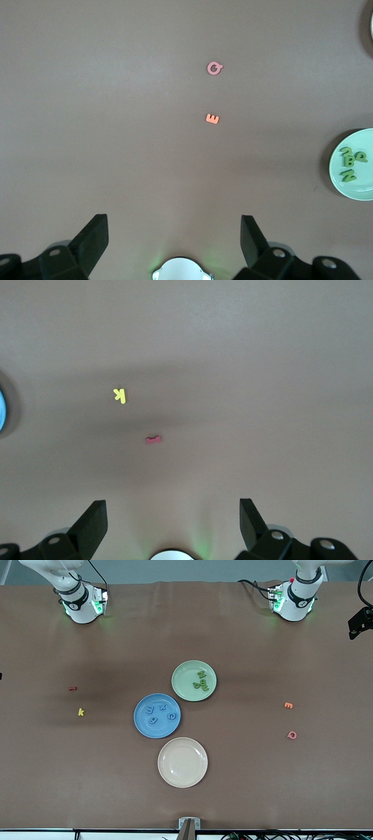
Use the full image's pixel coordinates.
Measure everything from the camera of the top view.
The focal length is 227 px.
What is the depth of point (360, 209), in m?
0.642
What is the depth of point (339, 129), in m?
0.601
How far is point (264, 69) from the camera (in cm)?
58.5
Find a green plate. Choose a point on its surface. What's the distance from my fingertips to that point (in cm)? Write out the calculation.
Where the fingertips would meet: pixel (174, 227), depth ≈ 16.4 cm
Green plate: pixel (364, 187), depth ≈ 62.2 cm
Ahead = object depth − fingertip depth = 62.2 − 16.4 = 45.8 cm
Right of the fingertips ≈ 50.0 cm
Down from the fingertips ≈ 6.1 cm
Total distance = √(ahead² + right² + down²) = √(45.8² + 50.0² + 6.1²) = 68.1 cm
